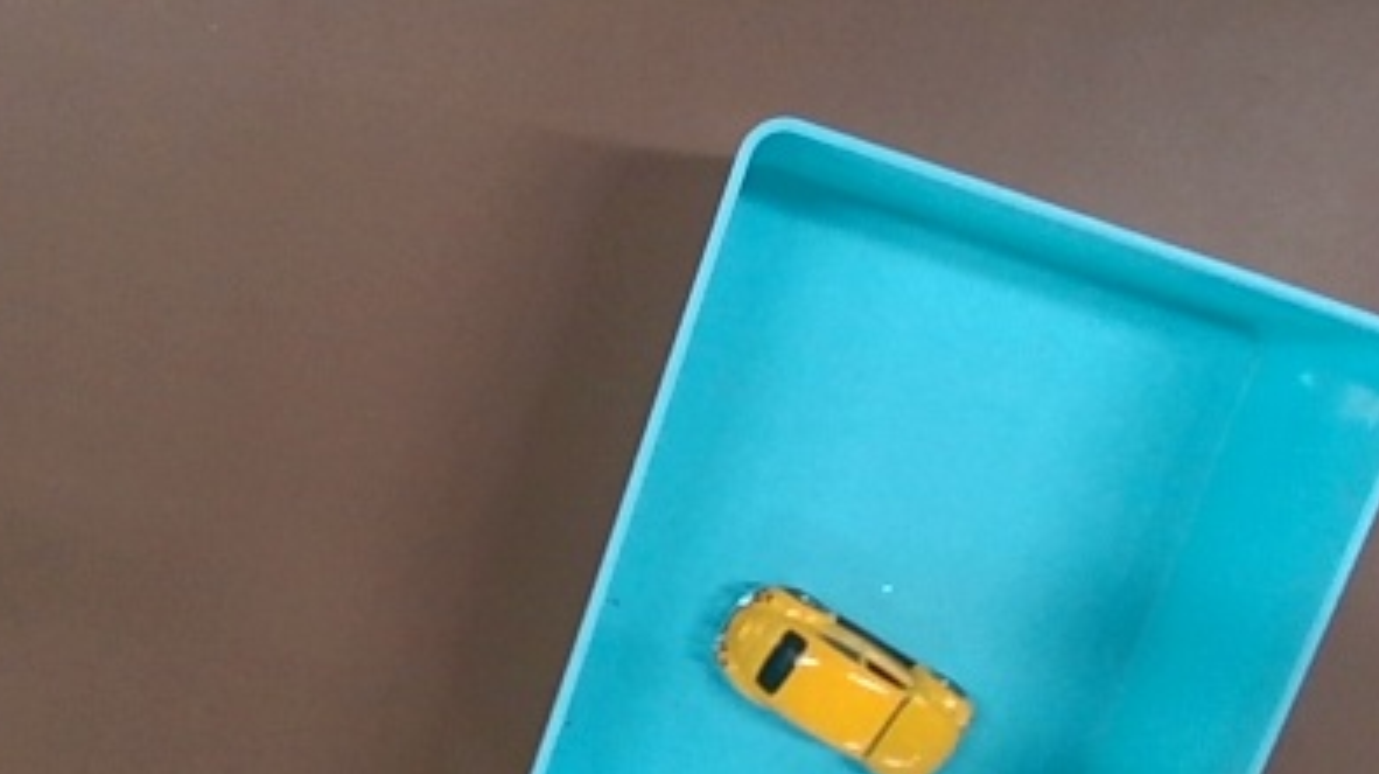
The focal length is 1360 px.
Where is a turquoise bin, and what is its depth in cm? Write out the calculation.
Position in the image: (1076, 457)
Endpoints: (610, 544), (1265, 762)
Size in the image = √((1265 − 610)² + (762 − 544)²) = 690 px
Physical size ≈ 25.2 cm
Depth = focal length × physical size ÷ size in the image = 1360 × 25.2 ÷ 690 = 49.7 cm
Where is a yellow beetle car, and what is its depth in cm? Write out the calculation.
Position in the image: (810, 667)
Endpoints: (729, 618), (951, 752)
Size in the image = √((951 − 729)² + (752 − 618)²) = 259 px
Physical size ≈ 10.3 cm
Depth = focal length × physical size ÷ size in the image = 1360 × 10.3 ÷ 259 = 54.1 cm
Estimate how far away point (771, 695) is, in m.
0.535
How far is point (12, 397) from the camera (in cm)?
54.1
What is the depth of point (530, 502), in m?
0.549
